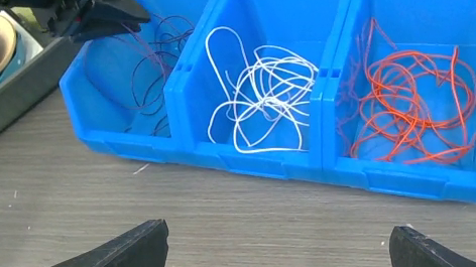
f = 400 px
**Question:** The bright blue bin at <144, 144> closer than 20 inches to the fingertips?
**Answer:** yes

